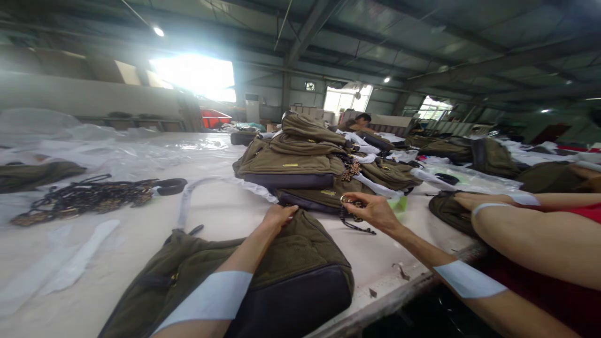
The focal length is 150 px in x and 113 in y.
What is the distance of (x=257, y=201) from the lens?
487 mm

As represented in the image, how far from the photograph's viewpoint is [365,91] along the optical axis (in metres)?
7.717

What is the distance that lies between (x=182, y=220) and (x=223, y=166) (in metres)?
0.435

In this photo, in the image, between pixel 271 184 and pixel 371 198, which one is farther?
pixel 271 184

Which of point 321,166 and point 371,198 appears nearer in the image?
point 371,198

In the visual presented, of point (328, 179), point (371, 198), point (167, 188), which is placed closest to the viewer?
point (371, 198)

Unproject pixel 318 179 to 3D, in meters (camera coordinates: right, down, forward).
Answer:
(0.047, 0.043, 0.411)

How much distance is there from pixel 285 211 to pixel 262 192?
0.350 feet

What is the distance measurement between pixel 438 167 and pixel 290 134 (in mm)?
982

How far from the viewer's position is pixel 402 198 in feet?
1.653

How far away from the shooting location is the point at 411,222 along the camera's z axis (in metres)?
0.436

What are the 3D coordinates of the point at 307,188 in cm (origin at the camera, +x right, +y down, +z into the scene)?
(1.9, 7.9, 42.3)

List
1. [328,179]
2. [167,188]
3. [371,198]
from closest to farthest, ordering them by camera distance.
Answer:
1. [371,198]
2. [328,179]
3. [167,188]

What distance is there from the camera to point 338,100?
7431mm

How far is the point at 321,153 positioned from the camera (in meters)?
0.455

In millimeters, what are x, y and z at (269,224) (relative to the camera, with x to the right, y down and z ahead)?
(-62, 145, 280)

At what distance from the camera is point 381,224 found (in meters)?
0.284

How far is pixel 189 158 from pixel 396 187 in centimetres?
95.3

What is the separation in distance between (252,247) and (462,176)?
1.178 meters

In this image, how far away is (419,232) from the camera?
0.401 metres

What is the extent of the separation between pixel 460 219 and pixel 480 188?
445 mm

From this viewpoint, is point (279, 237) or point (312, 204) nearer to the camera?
point (279, 237)

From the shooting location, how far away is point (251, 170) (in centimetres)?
43.9
